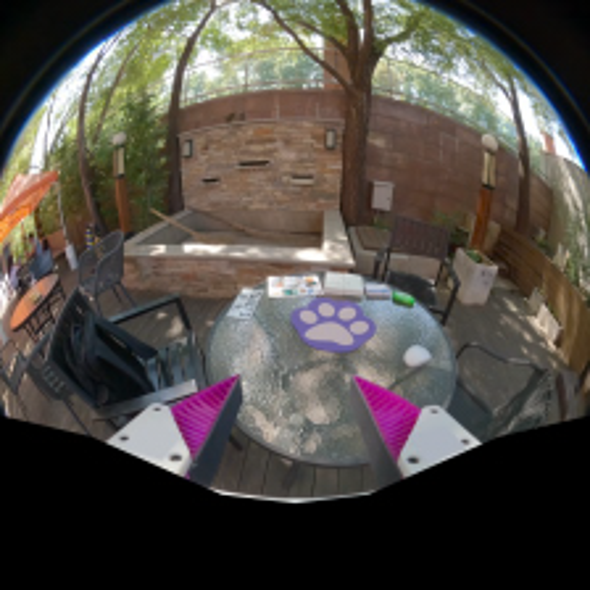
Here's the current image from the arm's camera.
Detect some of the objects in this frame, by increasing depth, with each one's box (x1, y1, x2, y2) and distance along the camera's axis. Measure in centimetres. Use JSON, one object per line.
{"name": "white computer mouse", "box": [403, 345, 432, 366], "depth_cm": 56.8}
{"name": "purple paw print mat", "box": [290, 298, 377, 353], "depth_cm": 72.6}
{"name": "green object", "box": [392, 292, 414, 308], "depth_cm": 84.3}
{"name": "white box", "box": [324, 271, 363, 298], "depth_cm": 89.3}
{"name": "black metal chair", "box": [374, 216, 461, 324], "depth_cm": 158.1}
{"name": "white planter", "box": [453, 248, 498, 306], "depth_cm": 192.2}
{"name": "white box", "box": [371, 182, 395, 211], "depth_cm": 311.6}

